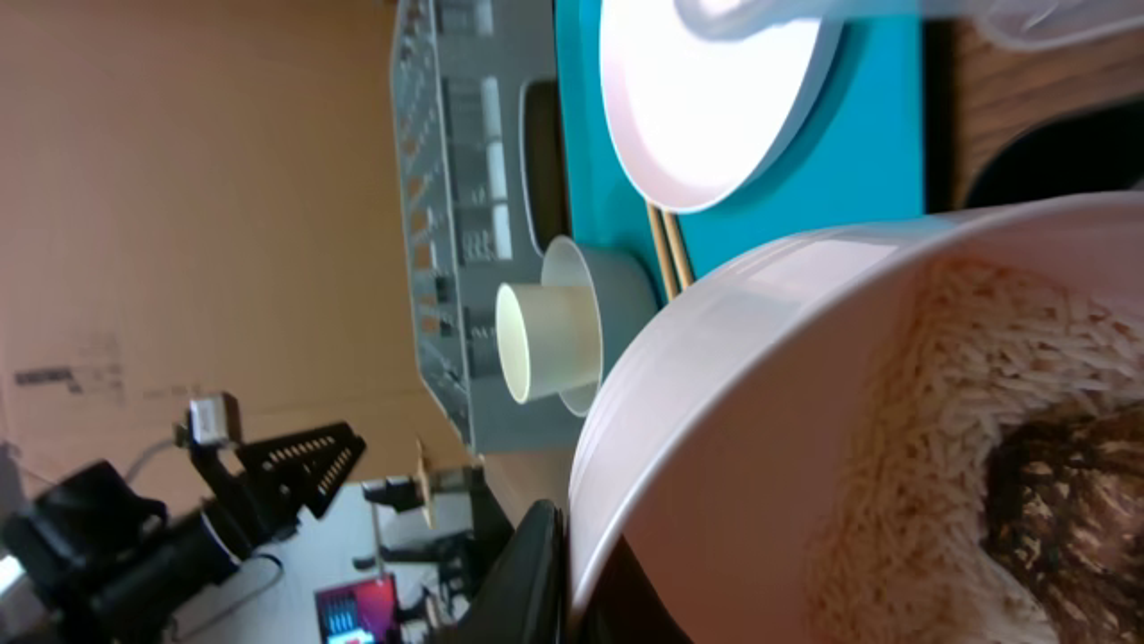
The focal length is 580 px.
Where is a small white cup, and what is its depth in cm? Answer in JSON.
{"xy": [546, 313], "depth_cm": 34.8}
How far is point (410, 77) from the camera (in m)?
0.827
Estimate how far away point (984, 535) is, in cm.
12.1
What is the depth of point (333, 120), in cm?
96.9
